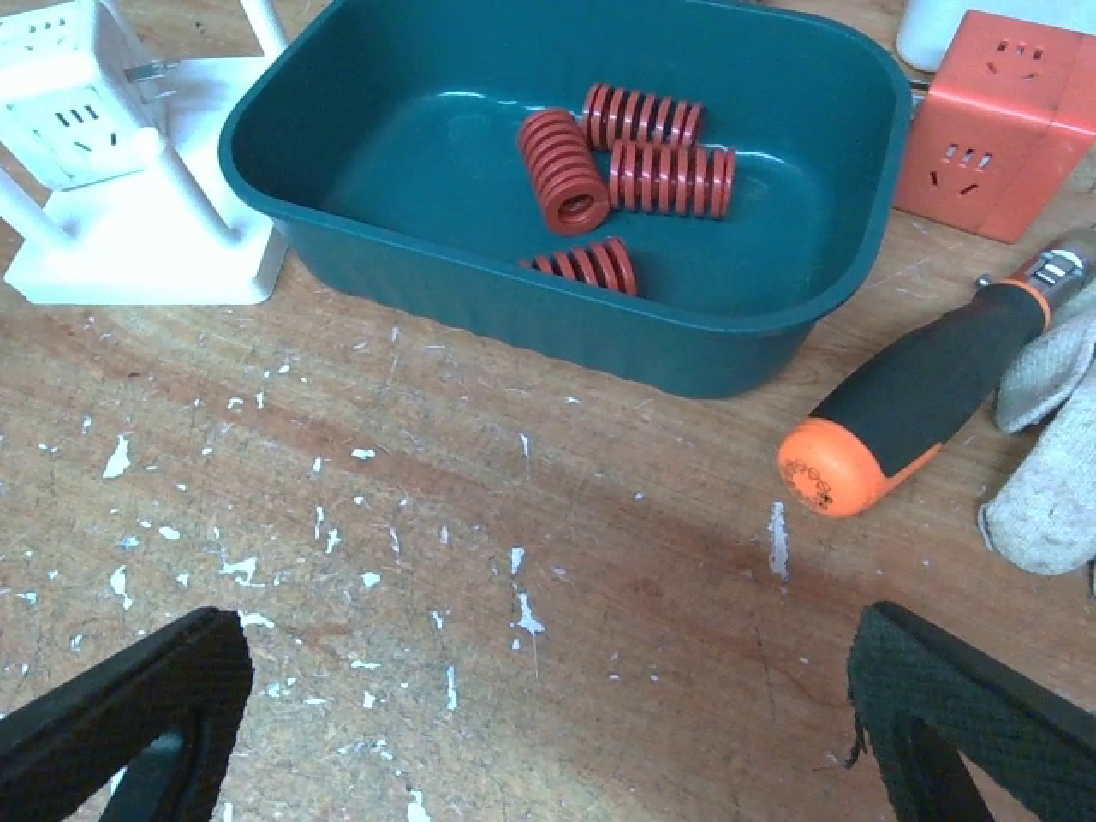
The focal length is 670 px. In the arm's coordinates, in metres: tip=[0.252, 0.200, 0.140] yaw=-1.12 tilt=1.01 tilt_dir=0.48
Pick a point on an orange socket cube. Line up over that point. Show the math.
Orange socket cube: pixel (1002, 120)
Spot straight below the gripper: (575, 725)
Error right in the image ≈ 0.163 m
Error up in the image ≈ 0.197 m
Image right, in the arm's axes = (cos(yaw), sin(yaw)) = (cos(-1.12), sin(-1.12)) = (0.436, -0.900)
Image up, in the arm's axes = (-sin(yaw), cos(yaw)) = (0.900, 0.436)
Move = error right · image right + error up · image up = 0.163 · (0.436, -0.900) + 0.197 · (0.900, 0.436) = (0.248, -0.061) m
Target = tip + move = (0.252, 0.200) + (0.248, -0.061) = (0.500, 0.139) m
Length of the move = √(0.248² + (-0.061)²) = 0.255 m
Lined up before the move (within 0.02 m)? 0.255 ≥ 0.02, so no
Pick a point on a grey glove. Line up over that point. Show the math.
Grey glove: pixel (1054, 428)
Spot straight below the gripper: (575, 725)
Error right in the image ≈ 0.159 m
Error up in the image ≈ 0.085 m
Image right, in the arm's axes = (cos(yaw), sin(yaw)) = (cos(-1.12), sin(-1.12)) = (0.436, -0.900)
Image up, in the arm's axes = (-sin(yaw), cos(yaw)) = (0.900, 0.436)
Move = error right · image right + error up · image up = 0.159 · (0.436, -0.900) + 0.085 · (0.900, 0.436) = (0.146, -0.106) m
Target = tip + move = (0.252, 0.200) + (0.146, -0.106) = (0.398, 0.094) m
Length of the move = √(0.146² + (-0.106)²) = 0.180 m
Lined up before the move (within 0.02 m)? 0.180 ≥ 0.02, so no
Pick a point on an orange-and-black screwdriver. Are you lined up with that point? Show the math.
Orange-and-black screwdriver: pixel (925, 403)
Spot straight below the gripper: (575, 725)
Error right in the image ≈ 0.115 m
Error up in the image ≈ 0.090 m
Image right, in the arm's axes = (cos(yaw), sin(yaw)) = (cos(-1.12), sin(-1.12)) = (0.436, -0.900)
Image up, in the arm's axes = (-sin(yaw), cos(yaw)) = (0.900, 0.436)
Move = error right · image right + error up · image up = 0.115 · (0.436, -0.900) + 0.090 · (0.900, 0.436) = (0.131, -0.064) m
Target = tip + move = (0.252, 0.200) + (0.131, -0.064) = (0.383, 0.136) m
Length of the move = √(0.131² + (-0.064)²) = 0.146 m
Lined up (within 0.02 m)? 0.146 ≥ 0.02, so no
